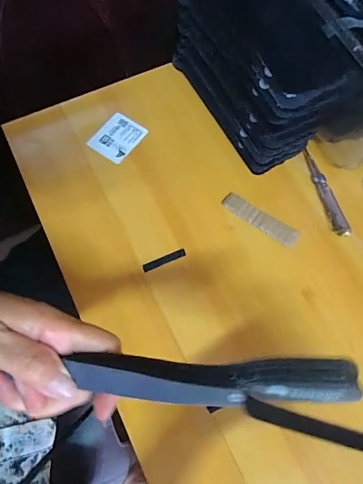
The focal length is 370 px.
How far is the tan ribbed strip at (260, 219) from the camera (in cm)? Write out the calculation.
Edges: (224, 198), (295, 241)
Physical size ≈ 9.2 cm
Size in the image = √((295 - 224)² + (241 - 198)²) = 83 px
Depth = focal length × physical size / size in the image = 370 × 9.2 / 83 = 41.0 cm
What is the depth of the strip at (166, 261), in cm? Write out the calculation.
Edges: (142, 269), (185, 251)
Physical size ≈ 4.9 cm
Size in the image = √((185 - 142)² + (269 - 251)²) = 47 px
Depth = focal length × physical size / size in the image = 370 × 4.9 / 47 = 38.6 cm
